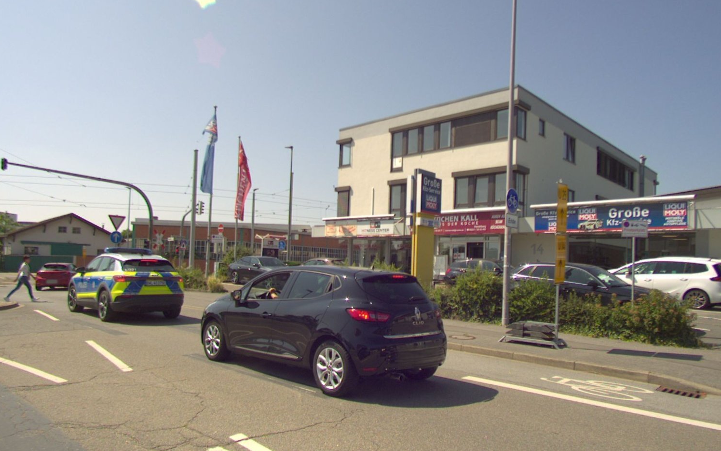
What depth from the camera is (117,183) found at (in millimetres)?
29236

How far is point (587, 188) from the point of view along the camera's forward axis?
3434cm

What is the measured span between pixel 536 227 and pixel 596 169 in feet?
53.4

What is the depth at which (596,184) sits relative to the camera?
35706mm

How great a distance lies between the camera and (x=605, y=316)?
1046cm

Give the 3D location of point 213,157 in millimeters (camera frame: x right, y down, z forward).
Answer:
(-6529, -2940, 21219)

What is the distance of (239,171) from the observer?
26983 mm

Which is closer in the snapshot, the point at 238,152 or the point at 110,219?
the point at 110,219

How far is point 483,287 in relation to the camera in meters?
12.0

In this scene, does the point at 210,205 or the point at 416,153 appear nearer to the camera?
the point at 210,205

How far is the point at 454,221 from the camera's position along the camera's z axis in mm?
25758

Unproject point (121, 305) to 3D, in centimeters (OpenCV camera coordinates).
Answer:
(-540, 175, 1060)

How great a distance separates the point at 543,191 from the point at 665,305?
66.4 feet

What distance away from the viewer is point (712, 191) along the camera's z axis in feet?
66.6

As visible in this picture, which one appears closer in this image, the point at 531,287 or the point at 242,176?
the point at 531,287

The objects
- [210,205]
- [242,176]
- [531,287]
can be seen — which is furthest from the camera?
[242,176]

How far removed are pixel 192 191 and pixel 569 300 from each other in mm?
24077

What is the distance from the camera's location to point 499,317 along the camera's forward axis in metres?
11.7

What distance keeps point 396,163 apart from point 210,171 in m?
14.5

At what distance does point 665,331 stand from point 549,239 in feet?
51.6

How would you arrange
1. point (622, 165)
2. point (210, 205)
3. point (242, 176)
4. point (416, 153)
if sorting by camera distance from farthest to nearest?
point (622, 165), point (416, 153), point (242, 176), point (210, 205)

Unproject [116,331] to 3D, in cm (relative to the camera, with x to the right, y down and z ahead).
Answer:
(-530, 223, 1018)

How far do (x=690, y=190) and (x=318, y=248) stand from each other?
4799cm
